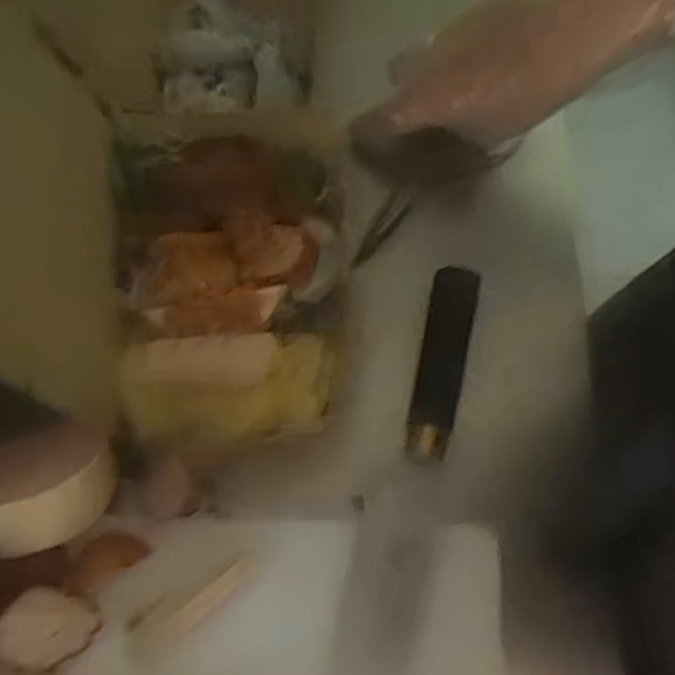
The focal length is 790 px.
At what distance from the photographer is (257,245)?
0.483 metres

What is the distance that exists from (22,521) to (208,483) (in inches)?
4.12

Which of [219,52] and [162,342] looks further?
[219,52]

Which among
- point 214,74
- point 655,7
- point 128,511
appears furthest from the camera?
point 214,74

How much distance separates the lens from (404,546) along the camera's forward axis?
0.447 metres

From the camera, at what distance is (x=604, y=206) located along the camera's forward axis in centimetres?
63.3

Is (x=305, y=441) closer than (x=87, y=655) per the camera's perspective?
No

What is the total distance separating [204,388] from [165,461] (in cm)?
4.9

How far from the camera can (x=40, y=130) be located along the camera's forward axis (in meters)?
0.572

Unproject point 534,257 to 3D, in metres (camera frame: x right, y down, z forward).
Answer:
(0.160, -0.062, 0.653)

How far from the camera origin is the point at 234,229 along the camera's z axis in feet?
1.588

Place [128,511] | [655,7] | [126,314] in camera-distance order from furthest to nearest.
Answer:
[126,314] > [128,511] > [655,7]

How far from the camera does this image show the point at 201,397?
0.459 meters

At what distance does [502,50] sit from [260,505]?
0.300 metres

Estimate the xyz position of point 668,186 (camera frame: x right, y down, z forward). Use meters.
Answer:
(0.257, -0.114, 0.630)

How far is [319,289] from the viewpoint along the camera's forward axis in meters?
0.498

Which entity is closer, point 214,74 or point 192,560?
point 192,560

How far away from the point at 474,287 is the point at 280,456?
15.7 centimetres

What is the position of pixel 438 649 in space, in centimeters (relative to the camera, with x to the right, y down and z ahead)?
(5.9, 18.3, 44.3)

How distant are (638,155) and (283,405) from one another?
33.7 cm

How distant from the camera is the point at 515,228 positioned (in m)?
0.623

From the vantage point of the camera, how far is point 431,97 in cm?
50.8

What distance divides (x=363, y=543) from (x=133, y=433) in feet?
0.488
